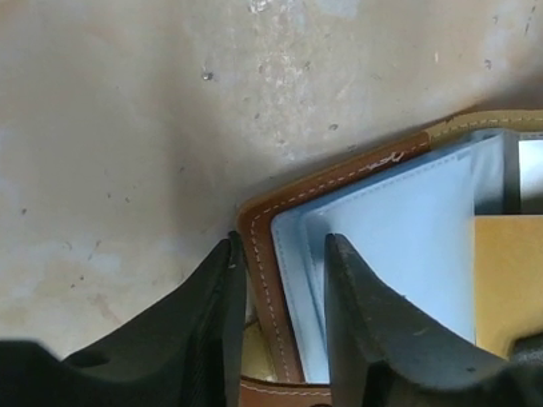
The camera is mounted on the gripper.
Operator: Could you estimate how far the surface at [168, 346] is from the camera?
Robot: About 3.1 in
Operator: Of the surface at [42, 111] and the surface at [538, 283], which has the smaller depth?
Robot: The surface at [42, 111]
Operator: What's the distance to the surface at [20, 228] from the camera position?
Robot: About 5.2 in
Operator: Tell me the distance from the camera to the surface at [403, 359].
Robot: About 2.9 in
